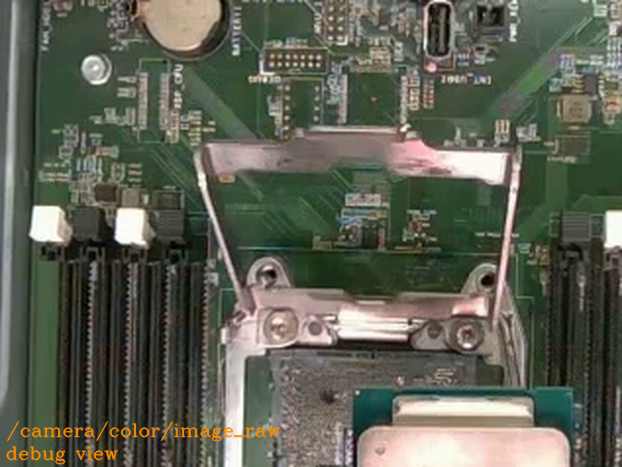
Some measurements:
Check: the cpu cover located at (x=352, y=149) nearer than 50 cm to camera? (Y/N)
Y
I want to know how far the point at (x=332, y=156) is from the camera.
approx. 19.9 cm
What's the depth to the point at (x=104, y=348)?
approx. 20.8 cm
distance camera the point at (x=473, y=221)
approx. 19.4 cm
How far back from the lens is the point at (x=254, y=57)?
approx. 20.2 cm
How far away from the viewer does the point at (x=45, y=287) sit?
approx. 21.1 cm
